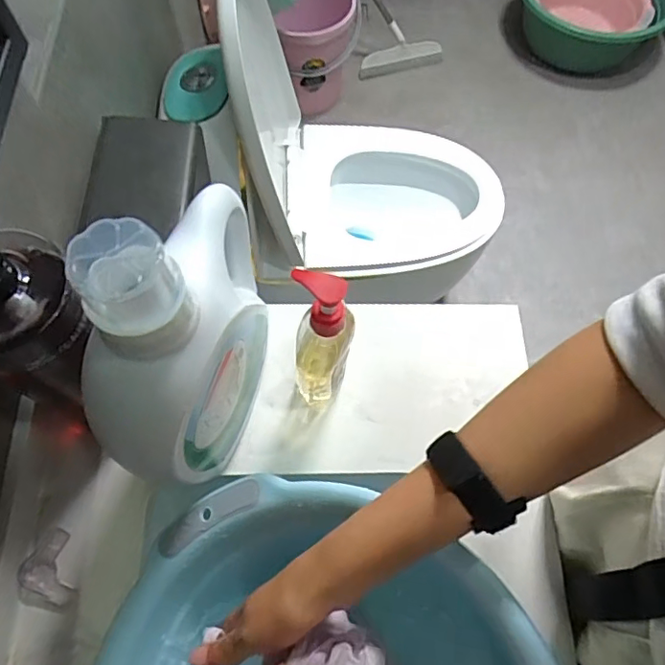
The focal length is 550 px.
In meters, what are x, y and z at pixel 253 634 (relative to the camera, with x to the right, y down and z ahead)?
(-0.048, 0.185, 0.337)

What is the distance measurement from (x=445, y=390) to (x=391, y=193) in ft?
2.733

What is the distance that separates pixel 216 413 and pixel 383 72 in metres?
1.908

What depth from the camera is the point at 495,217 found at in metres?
1.256

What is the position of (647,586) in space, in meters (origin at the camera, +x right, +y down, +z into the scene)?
(0.224, 0.181, 0.392)

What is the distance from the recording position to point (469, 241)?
4.057 ft

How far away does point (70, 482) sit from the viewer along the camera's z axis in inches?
20.67

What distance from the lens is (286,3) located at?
130.3 cm

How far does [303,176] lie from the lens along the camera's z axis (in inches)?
48.59

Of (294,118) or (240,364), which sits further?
(294,118)

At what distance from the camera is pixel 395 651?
0.483 metres

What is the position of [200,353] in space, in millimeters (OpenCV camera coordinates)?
(-82, 13, 344)

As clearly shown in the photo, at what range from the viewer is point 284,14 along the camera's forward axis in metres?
1.371

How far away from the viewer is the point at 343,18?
1.583 m

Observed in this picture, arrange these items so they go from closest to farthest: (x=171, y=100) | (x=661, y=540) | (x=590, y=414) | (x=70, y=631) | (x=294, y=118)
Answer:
1. (x=590, y=414)
2. (x=661, y=540)
3. (x=70, y=631)
4. (x=171, y=100)
5. (x=294, y=118)

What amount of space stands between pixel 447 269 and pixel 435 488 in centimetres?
95.0

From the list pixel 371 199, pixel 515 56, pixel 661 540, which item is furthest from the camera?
pixel 515 56

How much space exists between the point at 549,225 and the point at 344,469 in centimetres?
153.0

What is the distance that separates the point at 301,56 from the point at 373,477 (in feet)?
4.541

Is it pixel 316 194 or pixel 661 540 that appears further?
pixel 316 194

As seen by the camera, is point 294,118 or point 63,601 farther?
point 294,118

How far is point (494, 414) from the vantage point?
0.328 metres

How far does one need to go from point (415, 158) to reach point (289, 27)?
20.37 inches
